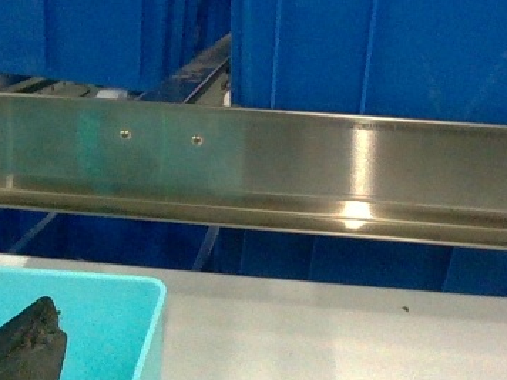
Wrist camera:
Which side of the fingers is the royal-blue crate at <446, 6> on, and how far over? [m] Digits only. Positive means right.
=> 0.123
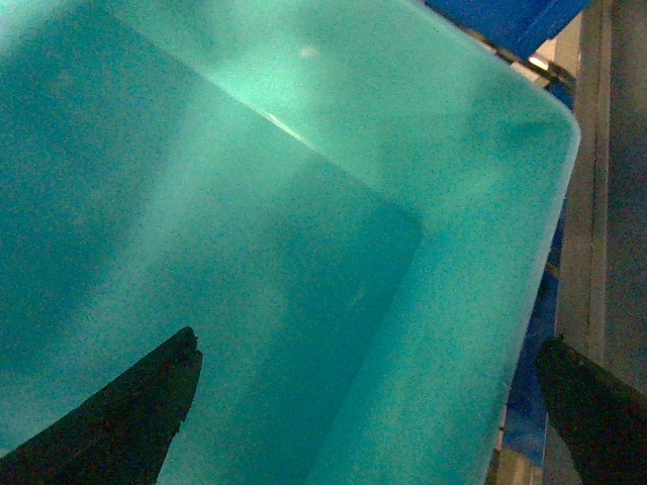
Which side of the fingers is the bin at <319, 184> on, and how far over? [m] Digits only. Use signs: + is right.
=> -0.016
